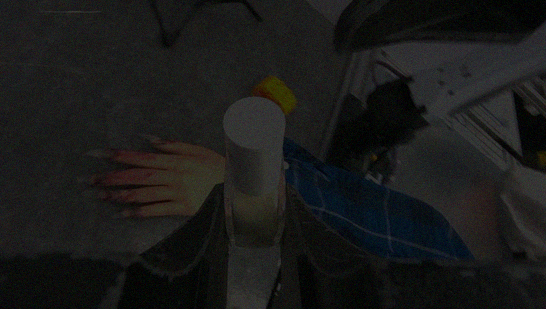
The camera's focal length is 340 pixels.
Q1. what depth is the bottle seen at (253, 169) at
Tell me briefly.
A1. Maybe 89 mm.

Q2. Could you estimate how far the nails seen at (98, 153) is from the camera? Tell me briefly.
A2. 356 mm from the camera.

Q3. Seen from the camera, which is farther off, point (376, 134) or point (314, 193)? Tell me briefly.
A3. I think point (376, 134).

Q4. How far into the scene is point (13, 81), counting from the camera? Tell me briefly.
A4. Point (13, 81) sits about 345 mm away.

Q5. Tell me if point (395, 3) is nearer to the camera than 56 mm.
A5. no

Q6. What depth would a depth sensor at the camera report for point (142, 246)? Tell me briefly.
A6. About 354 mm from the camera.

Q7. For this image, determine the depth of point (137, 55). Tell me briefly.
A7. Approximately 436 mm.

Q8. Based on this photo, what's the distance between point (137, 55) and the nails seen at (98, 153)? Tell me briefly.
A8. Around 152 mm.

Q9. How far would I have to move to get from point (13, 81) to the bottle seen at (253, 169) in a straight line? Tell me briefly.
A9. That's roughly 381 mm.

